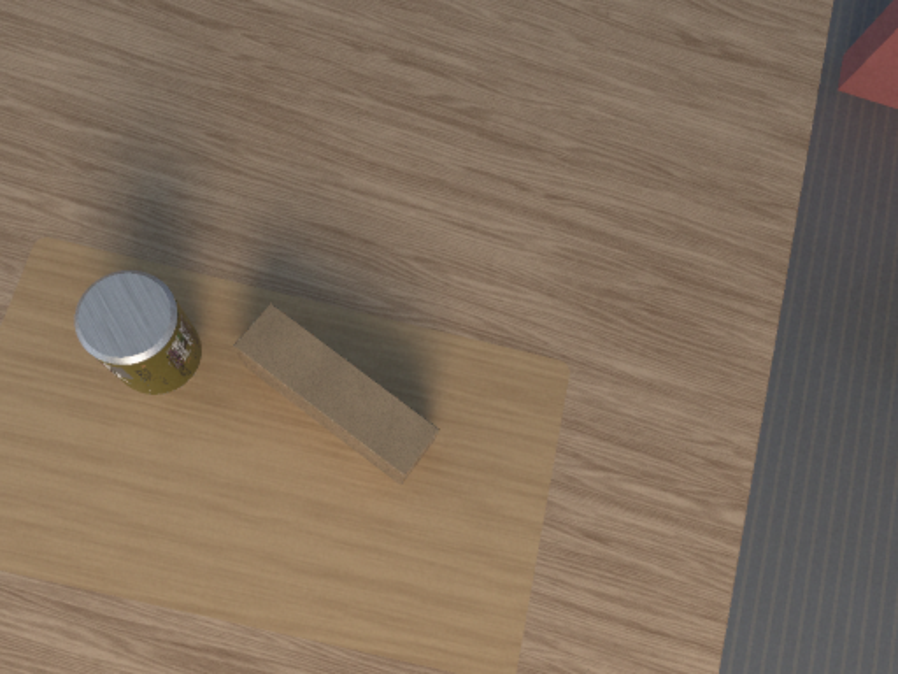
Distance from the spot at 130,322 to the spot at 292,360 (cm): 12.5 centimetres
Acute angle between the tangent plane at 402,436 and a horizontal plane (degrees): 0 degrees
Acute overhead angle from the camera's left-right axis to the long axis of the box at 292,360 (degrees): 36 degrees
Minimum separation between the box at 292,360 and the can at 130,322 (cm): 3.6 centimetres
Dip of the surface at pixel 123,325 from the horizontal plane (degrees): 0 degrees
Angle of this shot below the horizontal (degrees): 72 degrees
